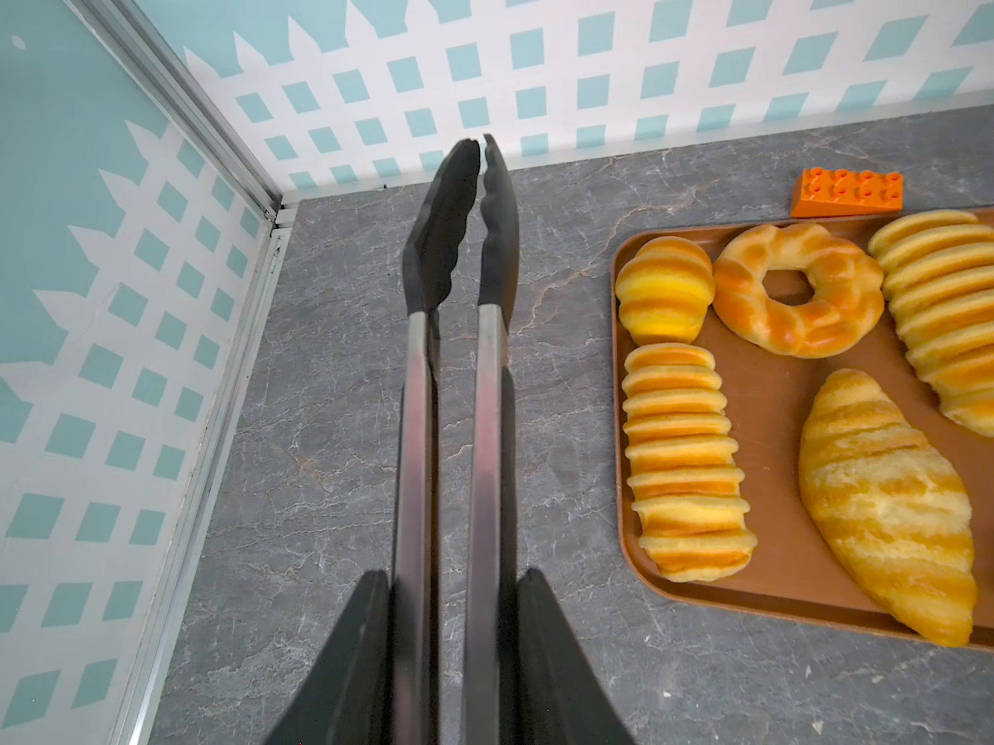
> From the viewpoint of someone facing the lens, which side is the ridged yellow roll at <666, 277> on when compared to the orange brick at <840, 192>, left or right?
Right
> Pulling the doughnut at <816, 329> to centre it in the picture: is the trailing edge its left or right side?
Right
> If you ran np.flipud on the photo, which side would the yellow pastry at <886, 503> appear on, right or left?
Right
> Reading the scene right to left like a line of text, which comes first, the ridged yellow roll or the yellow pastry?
The yellow pastry
